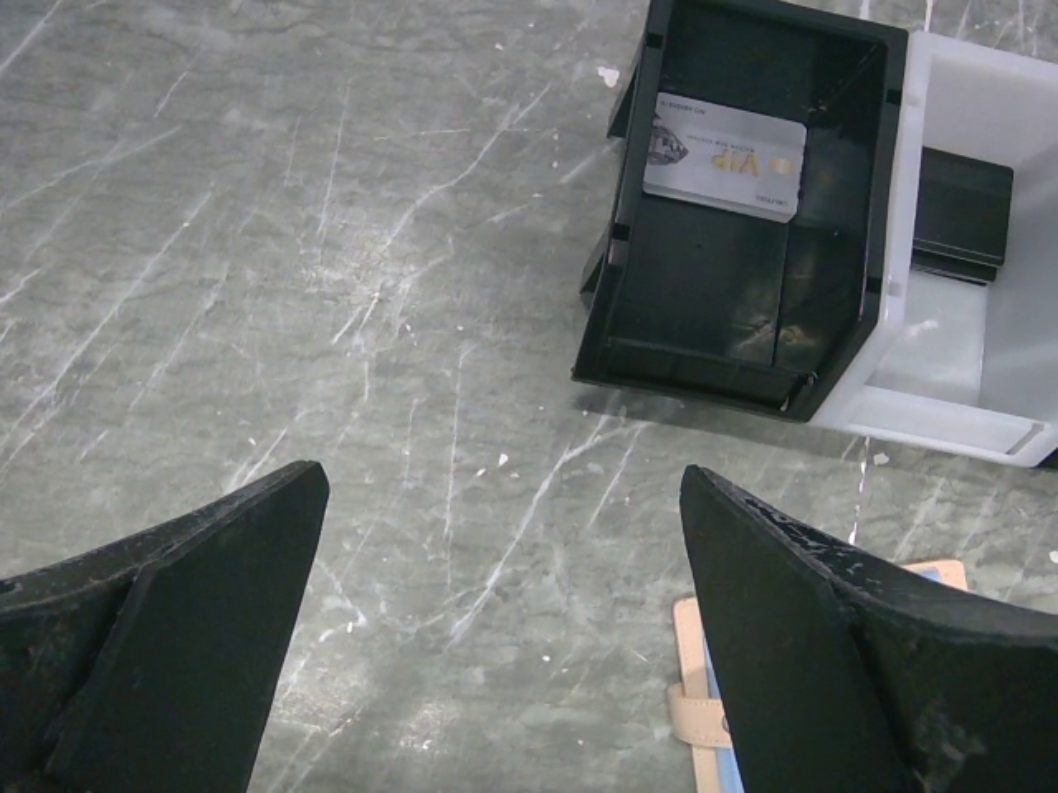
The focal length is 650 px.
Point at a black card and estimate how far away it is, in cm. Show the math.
Position in the image: (962, 213)
Opposite edges: (955, 276), (968, 159)
Apparent size = sqrt((968 - 955)^2 + (276 - 159)^2) = 118 px
Physical size ≈ 6.6 cm
Distance from the camera = focal length * physical size / apparent size = 650 * 6.6 / 118 = 36.4 cm
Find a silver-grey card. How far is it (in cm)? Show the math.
Position in the image: (723, 164)
Opposite edges: (714, 208), (736, 109)
Apparent size = sqrt((736 - 714)^2 + (208 - 109)^2) = 101 px
Physical size ≈ 5.7 cm
Distance from the camera = focal length * physical size / apparent size = 650 * 5.7 / 101 = 36.7 cm
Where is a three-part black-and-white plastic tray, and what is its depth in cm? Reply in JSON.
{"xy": [695, 367], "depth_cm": 30.5}
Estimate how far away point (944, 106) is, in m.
0.323
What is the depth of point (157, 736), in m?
0.085
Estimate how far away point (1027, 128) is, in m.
0.329
